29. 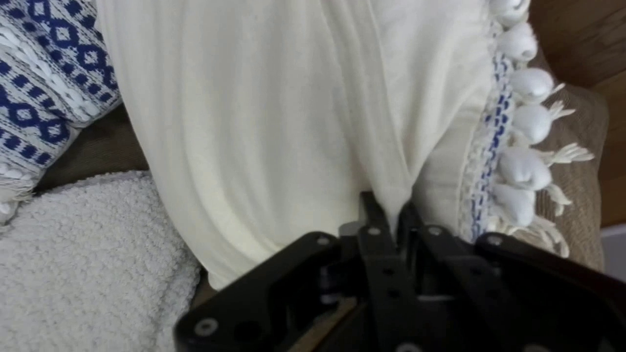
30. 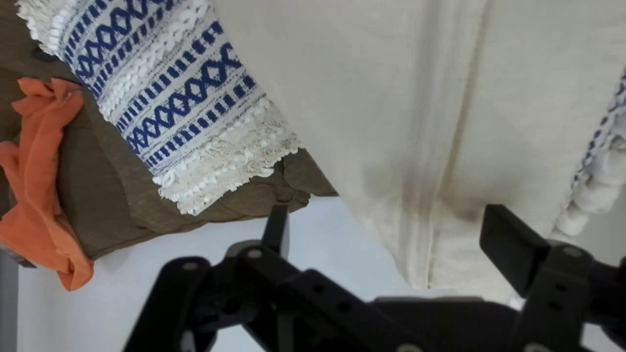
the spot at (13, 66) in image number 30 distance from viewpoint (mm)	857
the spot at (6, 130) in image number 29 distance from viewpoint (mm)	489
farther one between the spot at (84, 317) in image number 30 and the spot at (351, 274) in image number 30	spot at (84, 317) in image number 30
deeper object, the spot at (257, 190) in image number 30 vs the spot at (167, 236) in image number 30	spot at (167, 236) in image number 30
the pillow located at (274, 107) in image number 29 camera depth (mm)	179
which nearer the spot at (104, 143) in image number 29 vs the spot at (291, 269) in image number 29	spot at (291, 269) in image number 29
